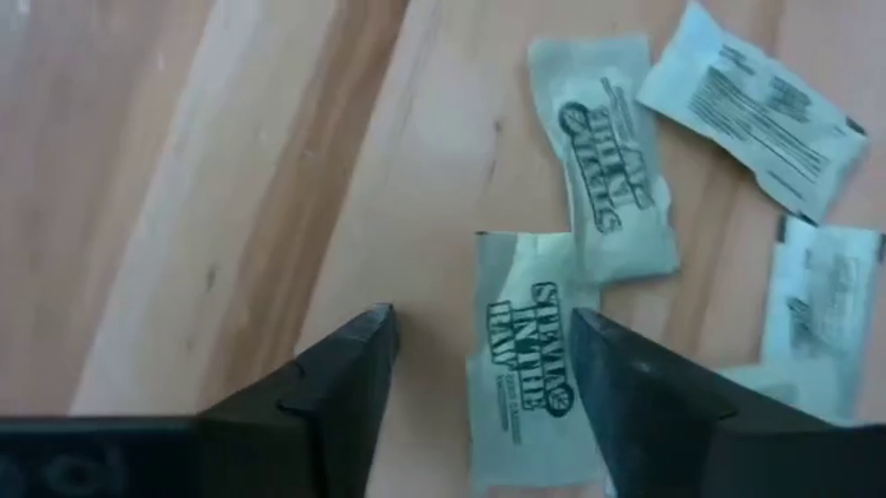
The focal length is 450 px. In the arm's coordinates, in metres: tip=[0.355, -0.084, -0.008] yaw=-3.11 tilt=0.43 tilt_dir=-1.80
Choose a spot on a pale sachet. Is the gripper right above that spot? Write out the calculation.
Pale sachet: at (586, 74)
Going straight down, the gripper lands at: (488, 331)
Gap right in the picture ≈ 0.023 m
Gap up in the picture ≈ 0.061 m
Picture right, in the arm's axes = (cos(yaw), sin(yaw)) = (cos(-3.11), sin(-3.11)) = (-1.000, -0.032)
Picture up, in the arm's axes = (-sin(yaw), cos(yaw)) = (0.032, -1.000)
Move = gap right × picture right + gap up × picture up = 0.023 × (-1.000, -0.032) + 0.061 × (0.032, -1.000) = (-0.021, -0.062) m
Goal = tip + move = (0.355, -0.084) + (-0.021, -0.062) = (0.334, -0.146) m
Distance to move = √((-0.021)² + (-0.062)²) = 0.065 m
Lined up (within 0.02 m)? 0.065 ≥ 0.02, so no
